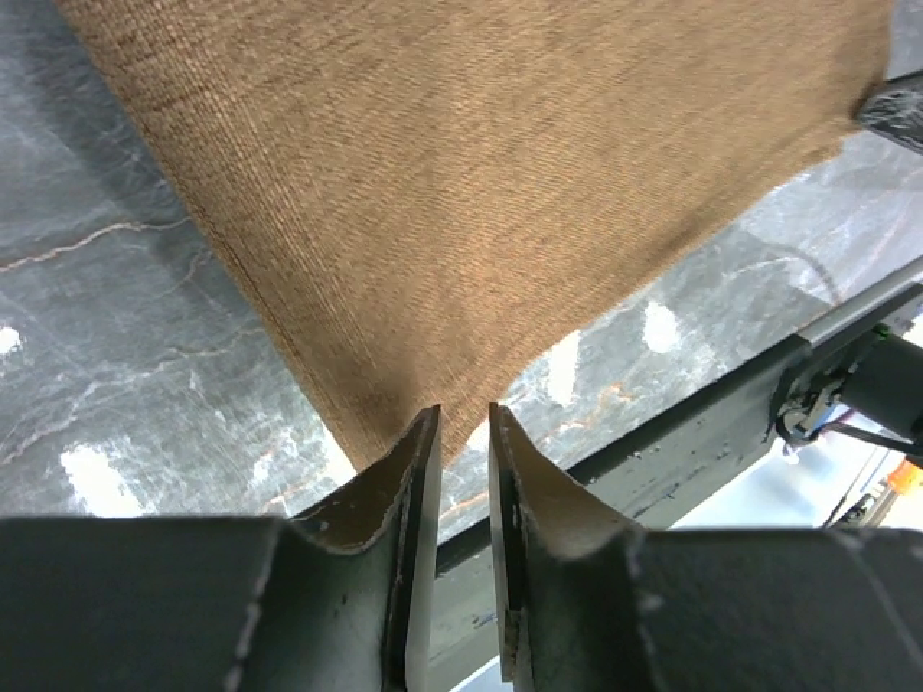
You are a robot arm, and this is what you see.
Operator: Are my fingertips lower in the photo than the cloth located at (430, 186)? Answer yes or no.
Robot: Yes.
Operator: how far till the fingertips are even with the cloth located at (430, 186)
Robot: About 1.3 in.
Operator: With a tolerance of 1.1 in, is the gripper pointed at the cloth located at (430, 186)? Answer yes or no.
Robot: No.
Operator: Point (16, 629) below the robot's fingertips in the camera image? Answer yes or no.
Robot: Yes.
